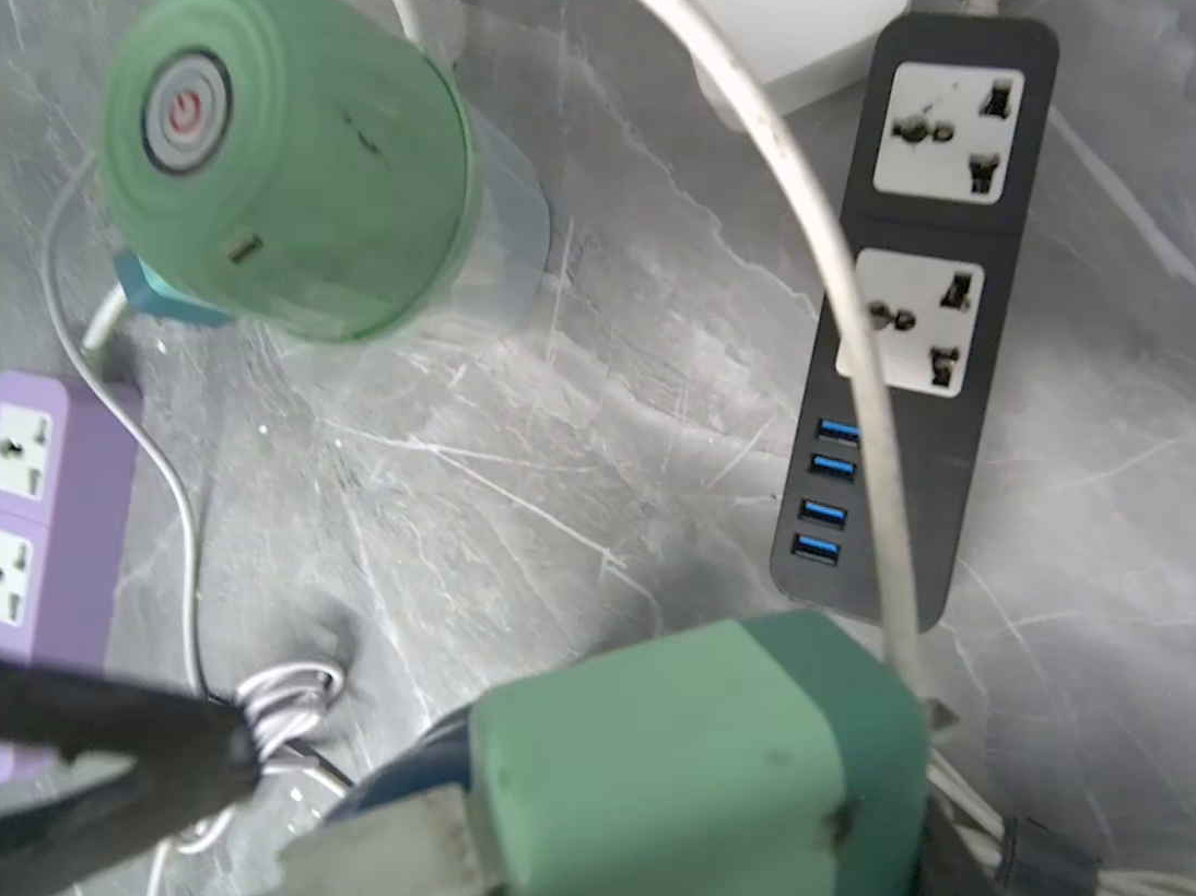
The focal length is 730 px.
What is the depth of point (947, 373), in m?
0.199
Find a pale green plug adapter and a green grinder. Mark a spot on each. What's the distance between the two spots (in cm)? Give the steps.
Pale green plug adapter: at (699, 777), depth: about 7.1 cm
Green grinder: at (313, 185), depth: about 17.3 cm
Difference across the image: about 12.1 cm
Depth difference = 17.3 - 7.1 = 10.2 cm
Total distance = sqrt(difference across the image^2 + depth difference^2) = sqrt(12.1^2 + 10.2^2) = 15.8 cm
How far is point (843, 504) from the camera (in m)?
0.206
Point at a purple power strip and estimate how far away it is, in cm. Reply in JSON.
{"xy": [58, 449], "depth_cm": 30.5}
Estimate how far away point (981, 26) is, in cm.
20.2
